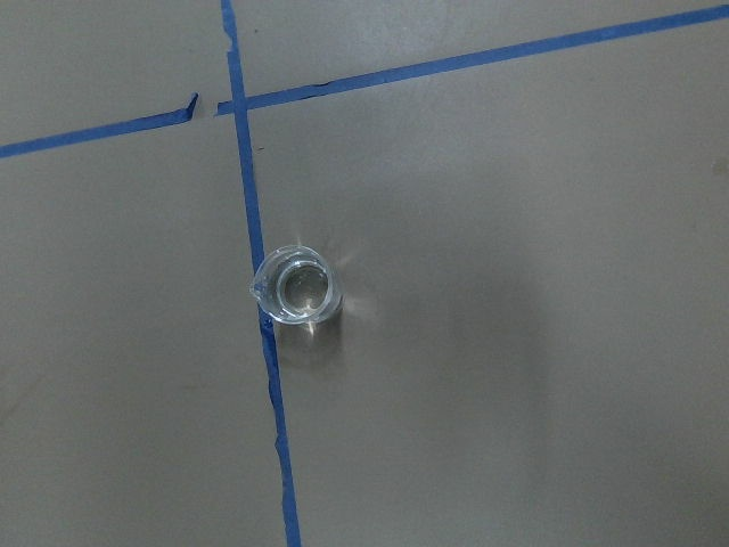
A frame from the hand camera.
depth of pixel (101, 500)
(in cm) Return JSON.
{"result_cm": 38.7}
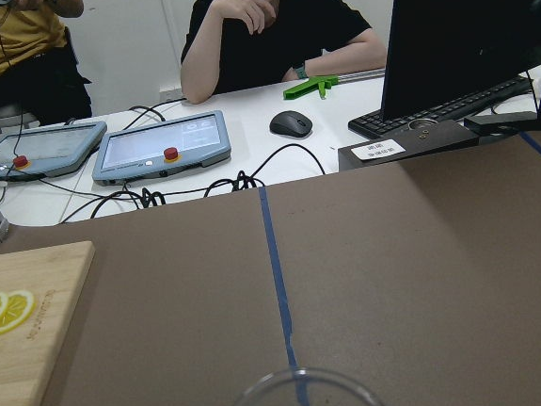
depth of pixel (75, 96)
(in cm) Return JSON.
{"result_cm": 135.7}
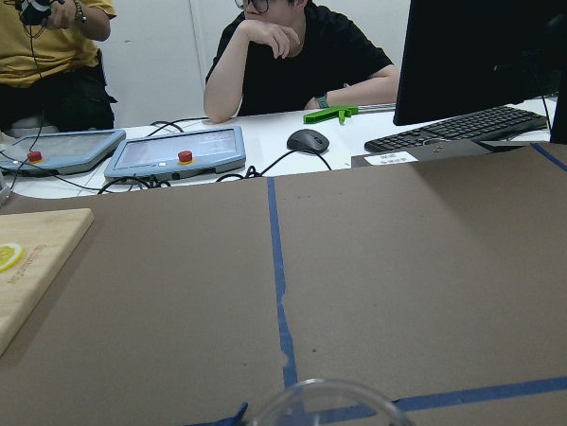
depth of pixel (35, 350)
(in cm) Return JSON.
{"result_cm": 37.0}
